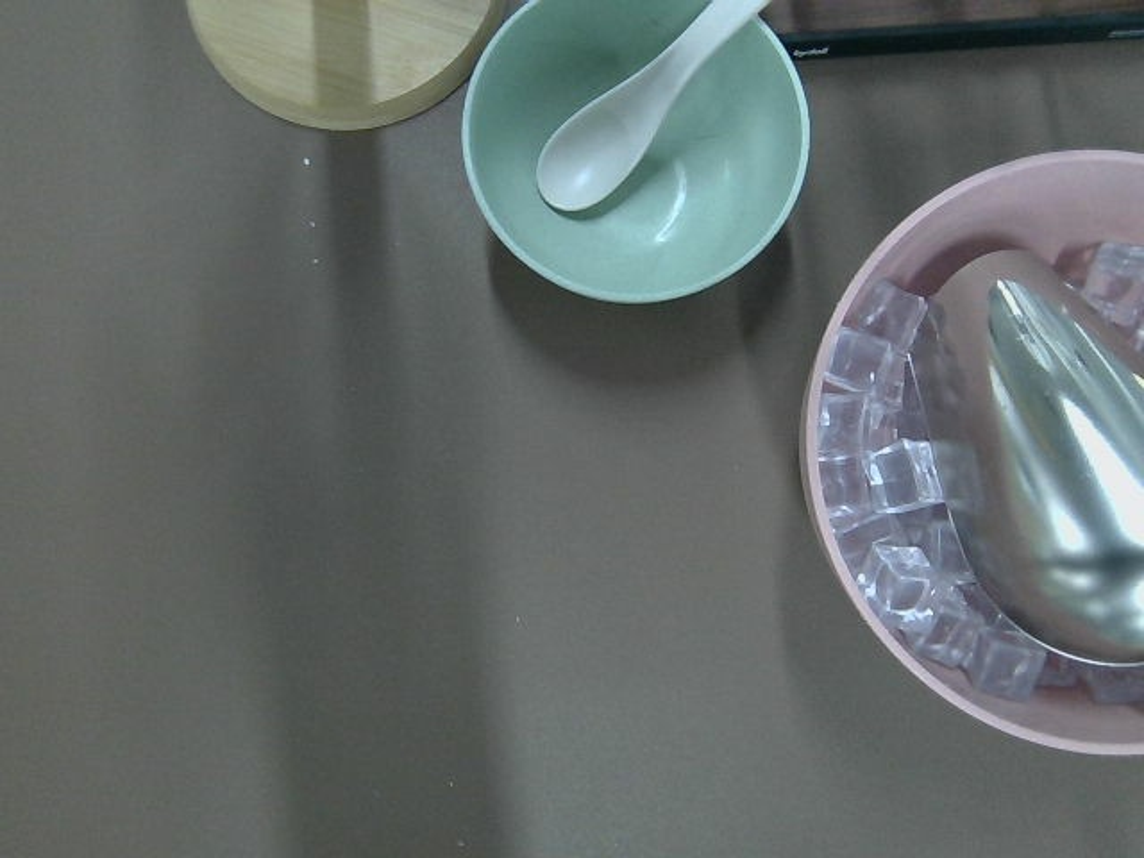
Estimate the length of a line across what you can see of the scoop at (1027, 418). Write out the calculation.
True span ≈ 13.9 cm
Opposite edges: (1027, 252), (1027, 631)
Apparent span = 631 − 252 = 379 px
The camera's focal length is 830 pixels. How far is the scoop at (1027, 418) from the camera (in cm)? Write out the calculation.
Depth = focal length × true span / apparent span = 830 × 13.9 / 379 = 30.4 cm
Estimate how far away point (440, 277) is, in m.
0.375
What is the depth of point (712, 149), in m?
0.367
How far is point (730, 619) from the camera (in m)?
0.360
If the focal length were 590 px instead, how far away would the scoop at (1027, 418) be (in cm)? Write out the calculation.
Depth = focal length × true span / apparent span = 590 × 13.9 / 379 = 21.6 cm
